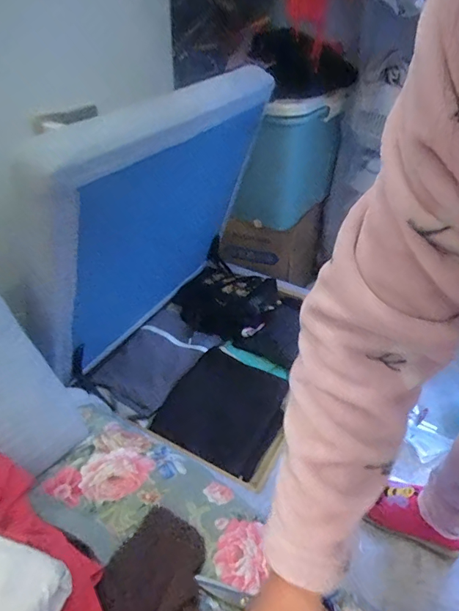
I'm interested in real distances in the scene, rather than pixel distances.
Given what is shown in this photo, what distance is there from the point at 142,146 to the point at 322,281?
0.460 m

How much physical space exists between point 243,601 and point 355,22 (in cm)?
124.5

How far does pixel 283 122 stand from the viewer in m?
1.151

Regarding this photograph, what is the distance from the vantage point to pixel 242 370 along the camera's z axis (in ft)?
3.679

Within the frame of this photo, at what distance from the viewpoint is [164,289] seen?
1.188 meters

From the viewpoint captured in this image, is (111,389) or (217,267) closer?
(111,389)

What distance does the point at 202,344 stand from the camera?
44.56 inches

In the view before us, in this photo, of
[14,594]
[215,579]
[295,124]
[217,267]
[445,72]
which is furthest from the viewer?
[217,267]

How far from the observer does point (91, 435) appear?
681 millimetres

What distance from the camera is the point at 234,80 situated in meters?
0.868

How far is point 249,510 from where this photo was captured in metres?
0.624

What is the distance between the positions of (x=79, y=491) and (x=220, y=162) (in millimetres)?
755

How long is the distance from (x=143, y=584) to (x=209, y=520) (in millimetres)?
122

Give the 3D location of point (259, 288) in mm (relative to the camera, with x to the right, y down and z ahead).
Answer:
(85, -49, 1226)

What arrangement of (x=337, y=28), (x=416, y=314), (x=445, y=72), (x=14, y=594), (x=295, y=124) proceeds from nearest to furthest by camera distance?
(x=445, y=72) < (x=416, y=314) < (x=14, y=594) < (x=337, y=28) < (x=295, y=124)

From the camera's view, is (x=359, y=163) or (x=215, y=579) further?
(x=359, y=163)

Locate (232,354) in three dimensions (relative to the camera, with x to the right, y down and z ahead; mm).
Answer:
(9, 127, 1115)

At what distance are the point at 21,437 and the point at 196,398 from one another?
20.93 inches

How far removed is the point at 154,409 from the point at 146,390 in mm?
51

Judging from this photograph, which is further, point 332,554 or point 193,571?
point 193,571

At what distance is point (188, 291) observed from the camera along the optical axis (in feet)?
4.163

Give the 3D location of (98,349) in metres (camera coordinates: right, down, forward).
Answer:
(-0.312, 0.104, 1.020)

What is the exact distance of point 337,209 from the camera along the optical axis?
1602mm
